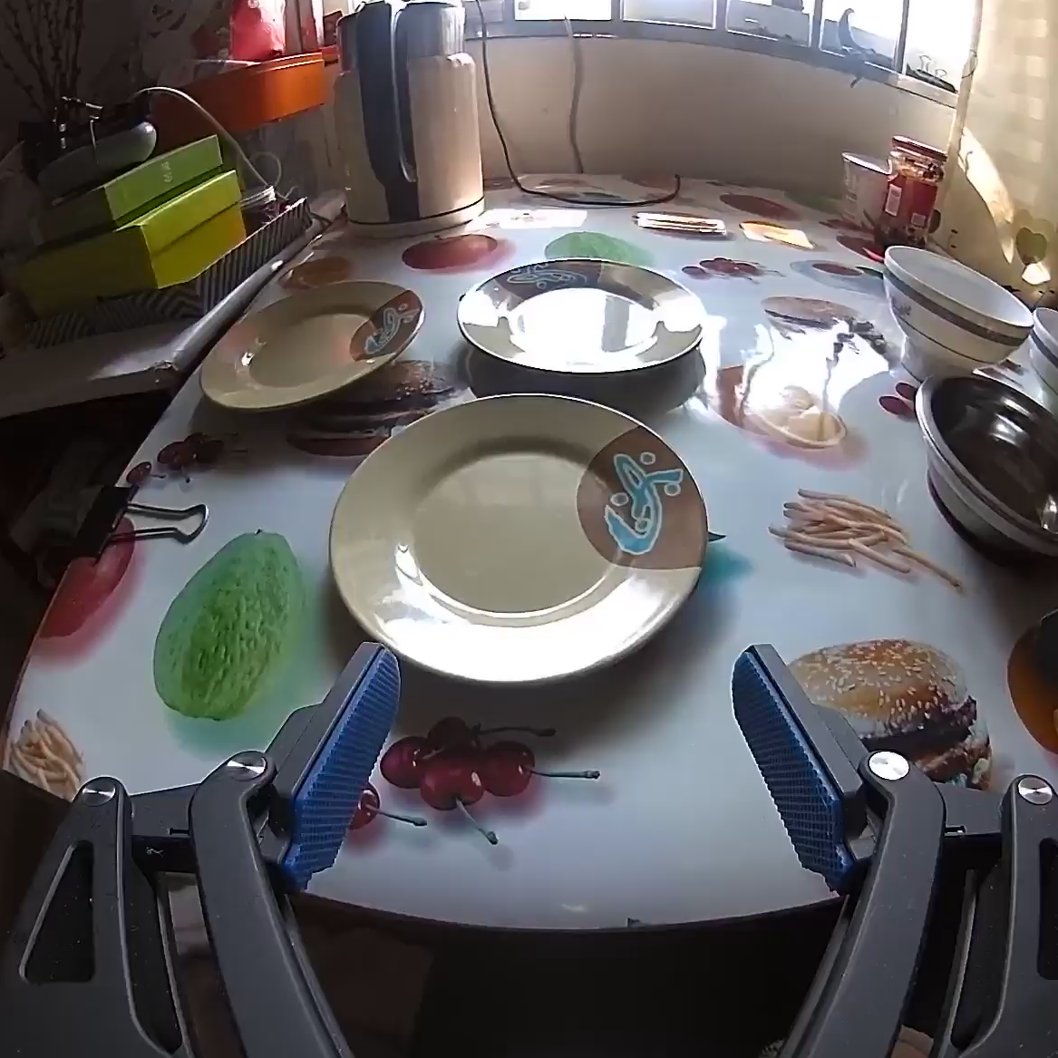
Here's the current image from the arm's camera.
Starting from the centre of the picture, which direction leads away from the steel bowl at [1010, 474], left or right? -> left
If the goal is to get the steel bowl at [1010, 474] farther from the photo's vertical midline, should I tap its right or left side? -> left
